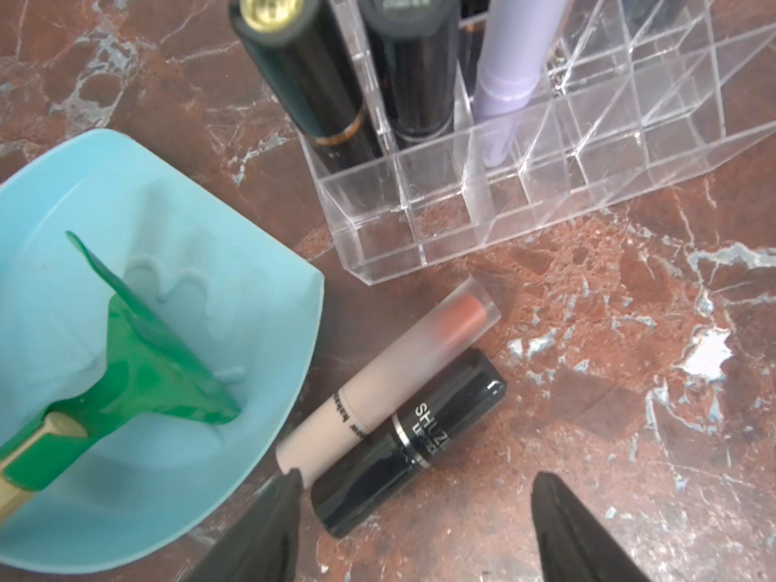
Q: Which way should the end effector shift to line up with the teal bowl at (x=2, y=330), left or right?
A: left
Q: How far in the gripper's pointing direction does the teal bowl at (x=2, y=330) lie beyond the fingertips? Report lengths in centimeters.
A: 7 cm
